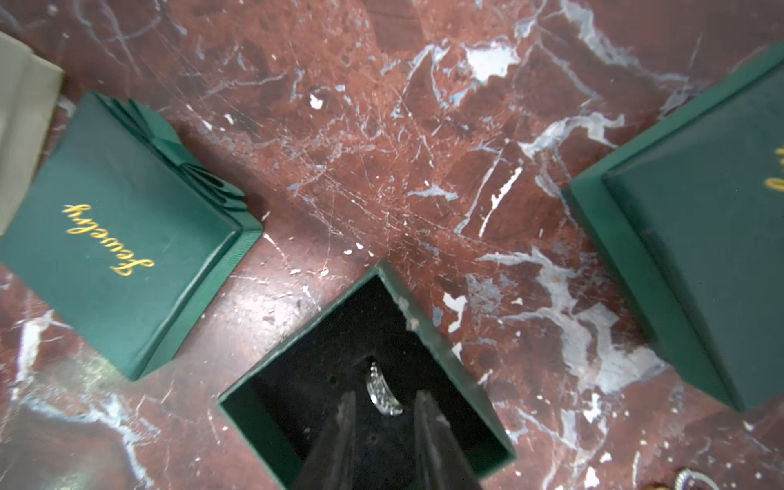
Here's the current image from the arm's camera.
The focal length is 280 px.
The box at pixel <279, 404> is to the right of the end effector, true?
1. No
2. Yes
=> 1. No
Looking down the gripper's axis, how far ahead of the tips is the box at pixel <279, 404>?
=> 16 mm
